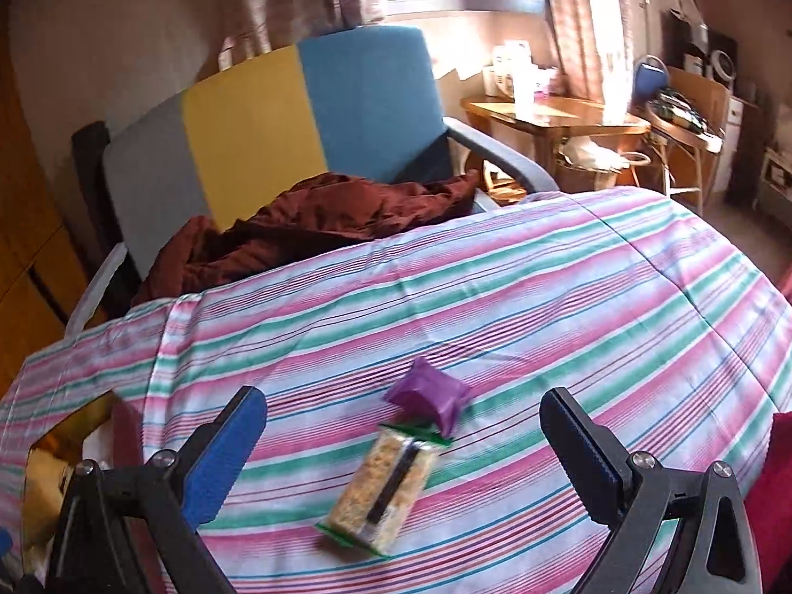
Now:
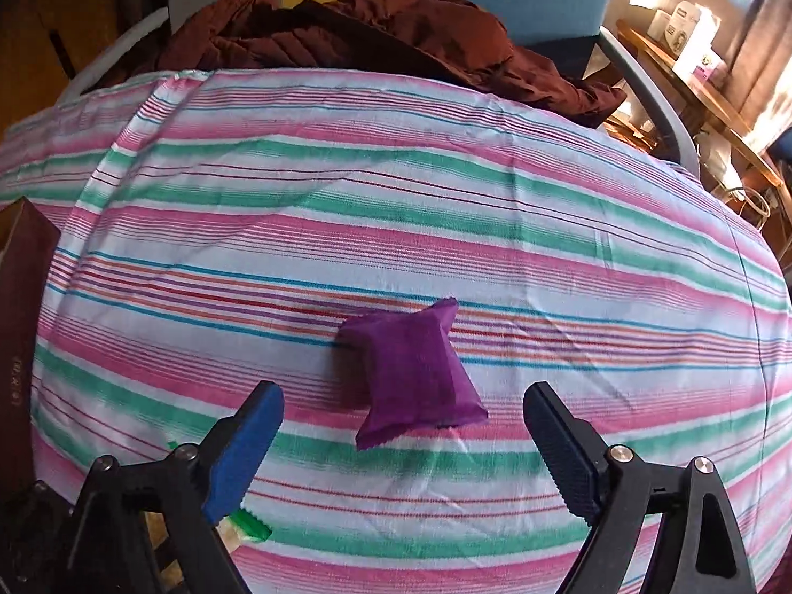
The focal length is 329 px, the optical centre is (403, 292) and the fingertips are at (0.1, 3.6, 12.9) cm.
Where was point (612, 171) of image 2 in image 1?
[466, 241]
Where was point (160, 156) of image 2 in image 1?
[199, 352]
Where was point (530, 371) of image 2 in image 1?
[445, 371]
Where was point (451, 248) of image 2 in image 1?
[380, 336]
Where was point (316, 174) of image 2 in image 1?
[298, 331]
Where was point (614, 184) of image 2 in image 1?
[469, 248]
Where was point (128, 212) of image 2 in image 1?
[196, 387]
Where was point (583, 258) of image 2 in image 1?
[458, 303]
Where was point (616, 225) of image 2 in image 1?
[475, 272]
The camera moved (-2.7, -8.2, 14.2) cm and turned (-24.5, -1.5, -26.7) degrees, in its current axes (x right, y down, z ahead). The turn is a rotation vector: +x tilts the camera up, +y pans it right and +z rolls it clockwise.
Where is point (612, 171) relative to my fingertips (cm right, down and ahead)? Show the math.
In image 1: (466, 241)
Lens distortion: too large to triangulate
Depth ≈ 23.3 cm
Right of the camera ≈ 18.5 cm
Down from the camera ≈ -10.6 cm
Offset = (right, down, depth) − fingertips = (18.5, -10.6, 23.3) − (0.1, 3.6, 12.9) = (18.4, -14.2, 10.4) cm
Would the fingertips close on that exact spot? no
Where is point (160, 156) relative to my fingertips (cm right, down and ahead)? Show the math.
In image 1: (199, 352)
Lens distortion: too large to triangulate
Depth ≈ 18.7 cm
Right of the camera ≈ -18.8 cm
Down from the camera ≈ -10.5 cm
Offset = (right, down, depth) − fingertips = (-18.8, -10.5, 18.7) − (0.1, 3.6, 12.9) = (-18.9, -14.1, 5.8) cm
Would the fingertips close on that exact spot? no
